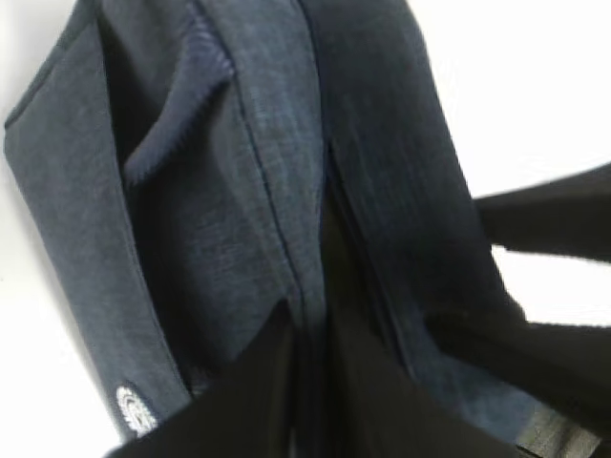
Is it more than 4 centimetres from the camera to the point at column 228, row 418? yep
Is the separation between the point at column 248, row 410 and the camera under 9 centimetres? yep
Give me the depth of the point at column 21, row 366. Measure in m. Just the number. 0.279
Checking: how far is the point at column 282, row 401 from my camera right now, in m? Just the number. 0.073
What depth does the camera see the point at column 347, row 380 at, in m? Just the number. 0.081
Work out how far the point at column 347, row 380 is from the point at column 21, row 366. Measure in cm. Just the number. 27.1
